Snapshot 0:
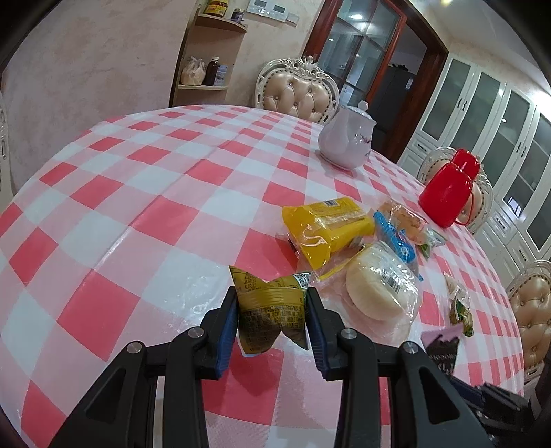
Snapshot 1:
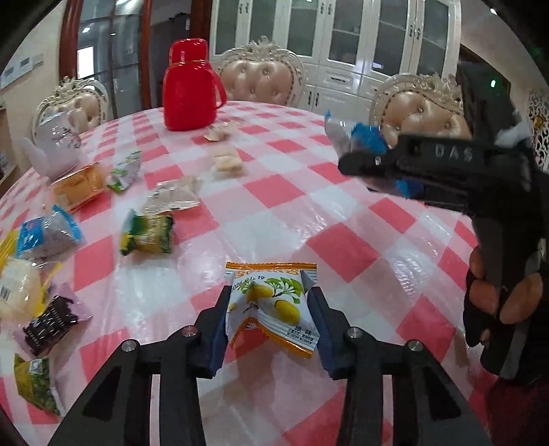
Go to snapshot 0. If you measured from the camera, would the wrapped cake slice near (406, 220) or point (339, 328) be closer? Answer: point (339, 328)
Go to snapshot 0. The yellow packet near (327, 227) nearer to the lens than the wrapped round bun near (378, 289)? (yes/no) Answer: no
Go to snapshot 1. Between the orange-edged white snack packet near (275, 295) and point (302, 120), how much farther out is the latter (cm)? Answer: 41.2 centimetres
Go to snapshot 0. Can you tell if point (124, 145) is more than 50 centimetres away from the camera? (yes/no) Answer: no
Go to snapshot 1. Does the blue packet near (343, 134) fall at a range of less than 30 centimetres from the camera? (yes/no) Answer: yes
